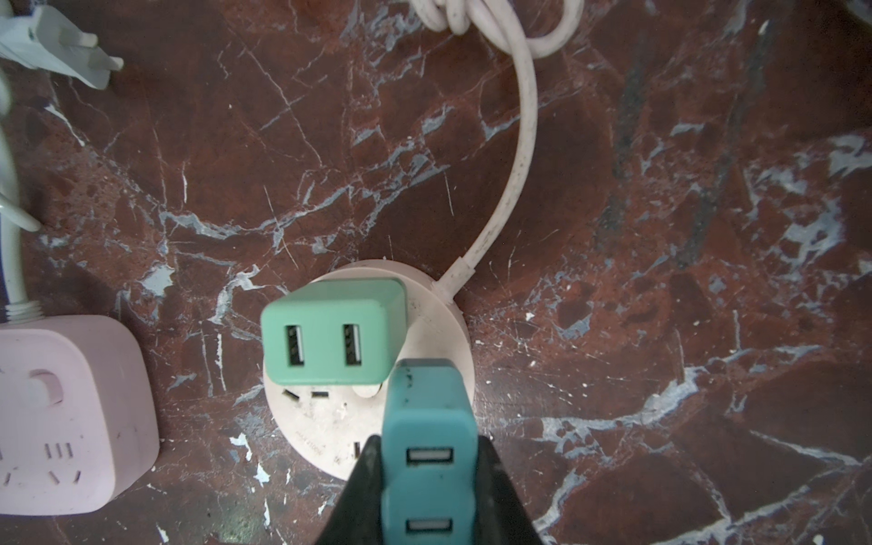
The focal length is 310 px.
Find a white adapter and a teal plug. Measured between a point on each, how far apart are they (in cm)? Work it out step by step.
White adapter: pixel (80, 443), depth ~ 15.8 cm
Teal plug: pixel (334, 328), depth ~ 9.3 cm
Difference in the image plane ~ 16.4 cm
Depth difference = 15.8 - 9.3 = 6.5 cm
Straight-line distance = sqrt(difference in the image plane**2 + depth difference**2) = sqrt(16.4**2 + 6.5**2) = 17.6 cm
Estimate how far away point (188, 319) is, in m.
0.178
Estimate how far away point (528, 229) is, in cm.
15.7
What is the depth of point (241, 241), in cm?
16.9
